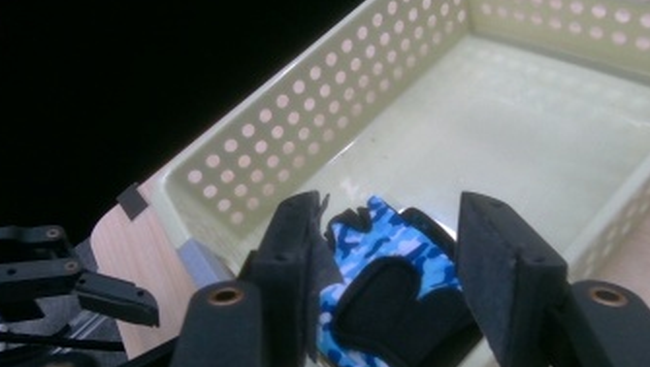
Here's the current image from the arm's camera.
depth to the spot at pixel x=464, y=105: 30 cm
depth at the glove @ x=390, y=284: 22 cm
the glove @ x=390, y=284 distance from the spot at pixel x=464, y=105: 15 cm
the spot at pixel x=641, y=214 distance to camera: 19 cm
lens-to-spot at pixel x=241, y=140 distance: 28 cm
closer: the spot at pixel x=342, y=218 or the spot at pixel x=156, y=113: the spot at pixel x=342, y=218
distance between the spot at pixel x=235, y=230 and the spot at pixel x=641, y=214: 24 cm
